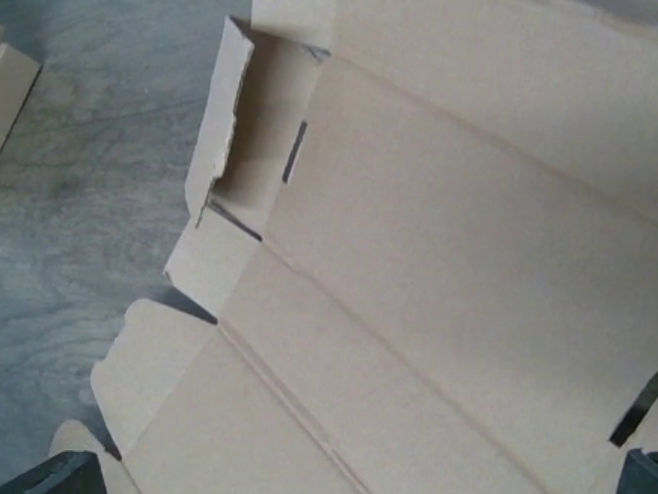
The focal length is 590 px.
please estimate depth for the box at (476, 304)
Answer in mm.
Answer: approx. 221 mm
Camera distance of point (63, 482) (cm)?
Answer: approx. 8.2 cm
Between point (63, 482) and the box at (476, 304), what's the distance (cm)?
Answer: approx. 16.7 cm
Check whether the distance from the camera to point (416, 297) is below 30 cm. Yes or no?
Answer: yes
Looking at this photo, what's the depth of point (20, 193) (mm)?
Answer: approx. 458 mm
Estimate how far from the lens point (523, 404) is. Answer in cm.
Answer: approx. 20.5 cm
